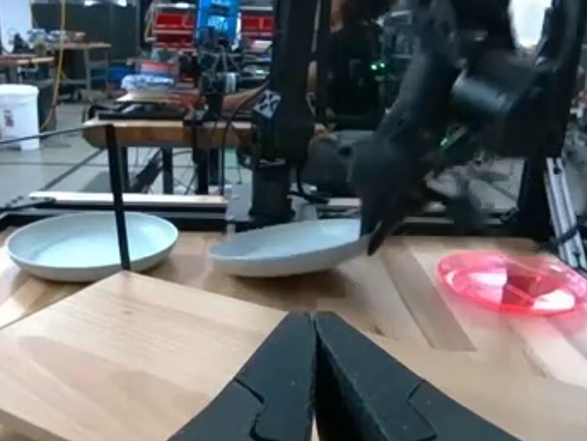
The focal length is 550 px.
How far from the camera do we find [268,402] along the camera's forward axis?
0.067 m

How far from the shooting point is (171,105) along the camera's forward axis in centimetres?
201.6

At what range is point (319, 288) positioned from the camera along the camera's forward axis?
610 millimetres

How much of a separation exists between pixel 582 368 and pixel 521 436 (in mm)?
195

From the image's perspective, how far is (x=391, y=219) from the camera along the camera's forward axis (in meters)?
0.550

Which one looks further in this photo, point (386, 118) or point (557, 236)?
point (557, 236)

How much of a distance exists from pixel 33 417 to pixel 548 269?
0.593 meters

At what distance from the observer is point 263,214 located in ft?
2.516

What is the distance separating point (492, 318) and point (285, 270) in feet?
0.691

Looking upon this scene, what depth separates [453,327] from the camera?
1.752 feet

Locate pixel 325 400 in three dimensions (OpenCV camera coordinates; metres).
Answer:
(0.005, 0.028, 0.086)

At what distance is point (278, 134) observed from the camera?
71.0cm

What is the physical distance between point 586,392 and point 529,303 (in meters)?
0.233

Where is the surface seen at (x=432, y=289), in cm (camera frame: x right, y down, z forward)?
(15.3, 7.7, 61.8)

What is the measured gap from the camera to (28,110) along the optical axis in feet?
14.305

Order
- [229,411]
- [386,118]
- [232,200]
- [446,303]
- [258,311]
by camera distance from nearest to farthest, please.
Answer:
[229,411] → [258,311] → [386,118] → [446,303] → [232,200]

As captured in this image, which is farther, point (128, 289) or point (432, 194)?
point (432, 194)
